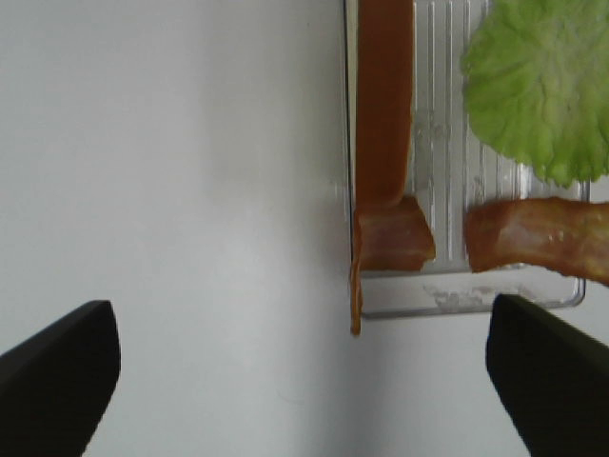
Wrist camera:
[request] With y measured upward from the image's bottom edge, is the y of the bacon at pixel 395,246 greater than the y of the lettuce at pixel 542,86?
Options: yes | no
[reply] no
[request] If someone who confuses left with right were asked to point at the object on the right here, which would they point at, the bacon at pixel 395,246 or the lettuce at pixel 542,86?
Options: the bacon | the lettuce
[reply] the bacon
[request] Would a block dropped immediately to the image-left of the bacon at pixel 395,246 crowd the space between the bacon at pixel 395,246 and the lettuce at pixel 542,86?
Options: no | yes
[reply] no
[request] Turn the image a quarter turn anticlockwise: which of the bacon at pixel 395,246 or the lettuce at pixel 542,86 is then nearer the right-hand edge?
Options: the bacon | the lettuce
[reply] the bacon
